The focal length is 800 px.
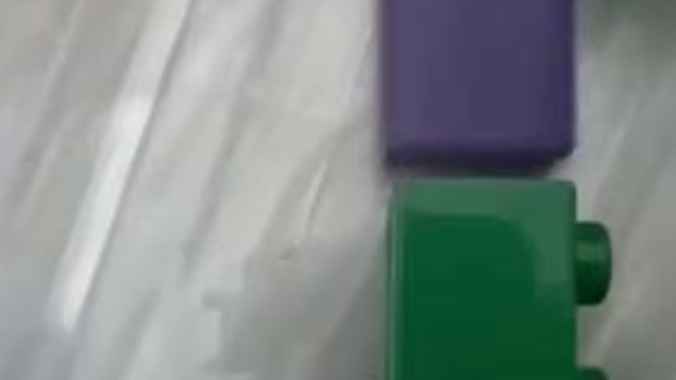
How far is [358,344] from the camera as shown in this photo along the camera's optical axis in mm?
106

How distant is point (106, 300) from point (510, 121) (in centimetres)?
5.7

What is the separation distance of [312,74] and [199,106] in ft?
0.051

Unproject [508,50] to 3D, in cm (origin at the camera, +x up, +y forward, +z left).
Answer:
(1.7, 9.9, -2.1)

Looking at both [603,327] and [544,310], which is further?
[603,327]

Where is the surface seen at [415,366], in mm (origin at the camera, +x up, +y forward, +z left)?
(-18, 79, -8)

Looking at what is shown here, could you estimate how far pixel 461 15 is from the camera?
10.0 centimetres

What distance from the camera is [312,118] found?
11.0 cm

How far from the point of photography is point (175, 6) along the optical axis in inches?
4.39

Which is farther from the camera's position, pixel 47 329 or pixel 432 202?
pixel 47 329

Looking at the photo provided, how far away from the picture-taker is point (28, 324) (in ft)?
0.344

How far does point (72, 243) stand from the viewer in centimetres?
10.7

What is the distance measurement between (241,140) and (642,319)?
0.061 metres

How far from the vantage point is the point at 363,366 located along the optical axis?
105 millimetres

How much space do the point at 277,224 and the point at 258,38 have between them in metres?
0.025

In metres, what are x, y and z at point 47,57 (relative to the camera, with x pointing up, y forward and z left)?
(0.017, 0.110, 0.038)

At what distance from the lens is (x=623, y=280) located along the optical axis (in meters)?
0.108

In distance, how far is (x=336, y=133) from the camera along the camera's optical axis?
110 millimetres
